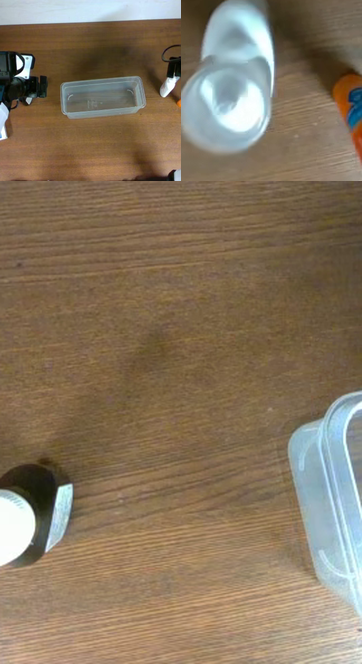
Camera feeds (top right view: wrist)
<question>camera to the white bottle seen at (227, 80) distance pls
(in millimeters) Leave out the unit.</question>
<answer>144</answer>
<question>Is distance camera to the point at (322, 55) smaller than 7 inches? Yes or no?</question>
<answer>no</answer>
